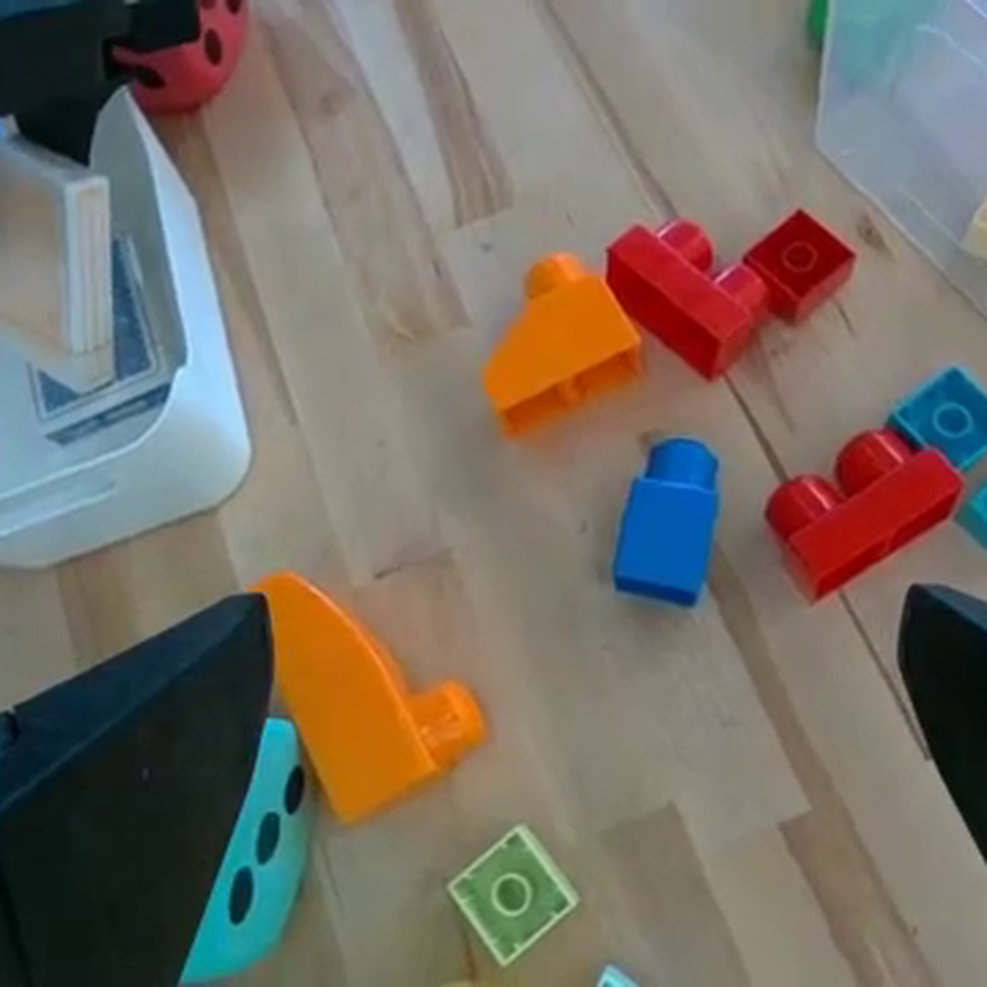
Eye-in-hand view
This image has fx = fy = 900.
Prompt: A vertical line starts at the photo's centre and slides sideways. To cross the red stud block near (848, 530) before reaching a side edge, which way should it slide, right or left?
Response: right

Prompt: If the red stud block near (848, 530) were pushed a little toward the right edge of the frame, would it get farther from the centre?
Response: yes

